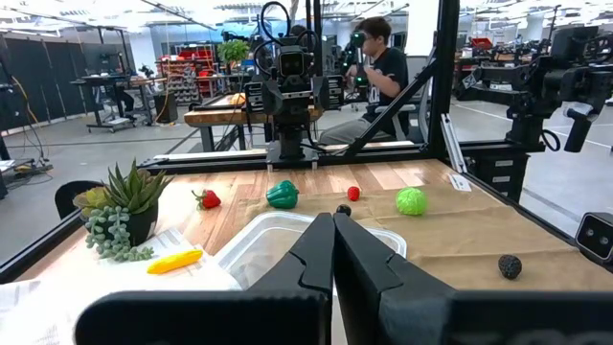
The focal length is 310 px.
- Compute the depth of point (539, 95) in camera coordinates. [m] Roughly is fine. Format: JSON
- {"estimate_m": 0.74}
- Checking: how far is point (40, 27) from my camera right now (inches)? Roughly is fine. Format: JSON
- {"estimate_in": 176}
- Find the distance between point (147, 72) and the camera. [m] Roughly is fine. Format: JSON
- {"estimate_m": 4.80}
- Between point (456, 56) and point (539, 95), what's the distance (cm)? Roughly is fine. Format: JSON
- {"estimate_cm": 24}
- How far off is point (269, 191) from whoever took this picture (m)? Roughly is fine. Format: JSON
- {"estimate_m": 0.56}
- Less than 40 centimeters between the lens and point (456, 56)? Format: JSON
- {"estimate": false}
